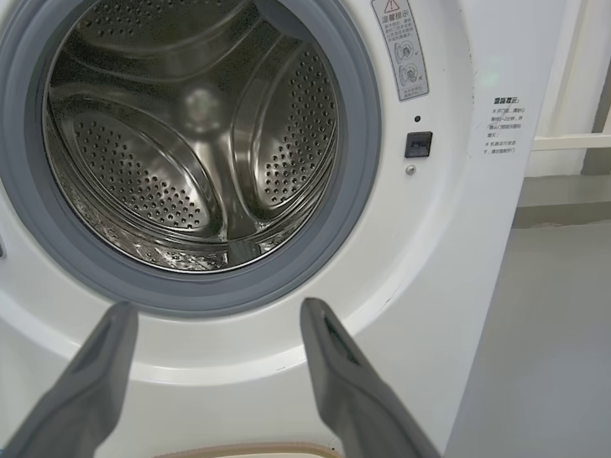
Give the 3D distance separating the spot at pixel (296, 371) and the spot at pixel (271, 130). 41.5 cm.
Give the 3D distance separating the spot at pixel (140, 179) and the spot at pixel (472, 59). 52.9 cm.
Give the 3D distance separating the spot at pixel (125, 200) and the spot at pixel (330, 44). 49.5 cm.
I'd like the distance from the camera to the spot at pixel (296, 371). 44.7 cm.
What distance separates the spot at pixel (140, 179) from the camera? 68.1 cm.
Who's farther from the camera here, the spot at pixel (125, 200) or the spot at pixel (472, 59)? The spot at pixel (125, 200).
